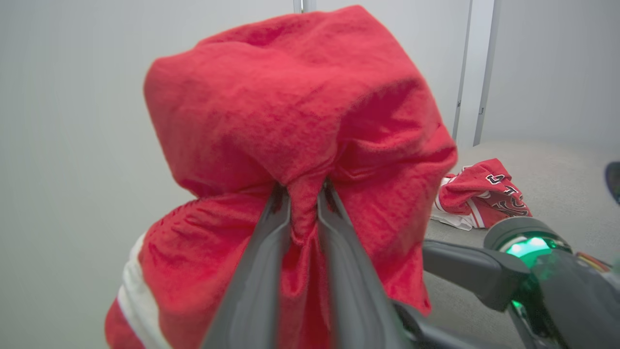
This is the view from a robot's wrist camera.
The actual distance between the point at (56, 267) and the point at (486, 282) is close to 28 inches.
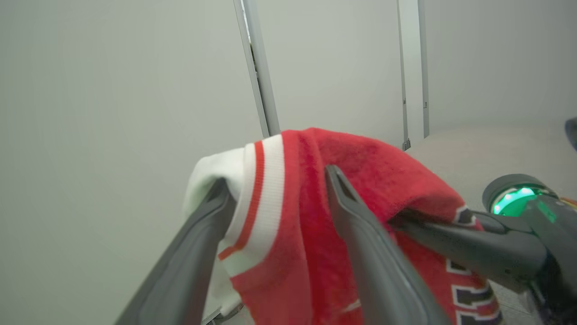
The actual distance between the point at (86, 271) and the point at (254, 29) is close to 30 inches.
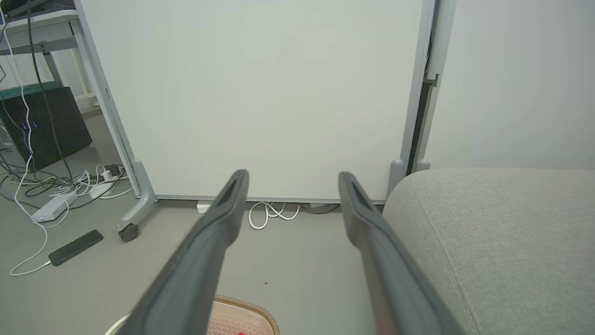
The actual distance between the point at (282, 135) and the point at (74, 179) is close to 53 inches.
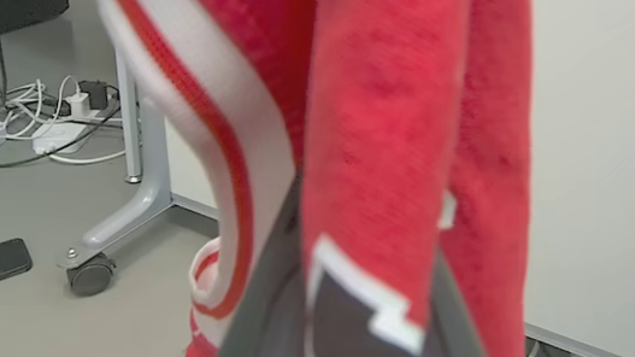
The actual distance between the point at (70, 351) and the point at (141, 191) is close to 10 inches.
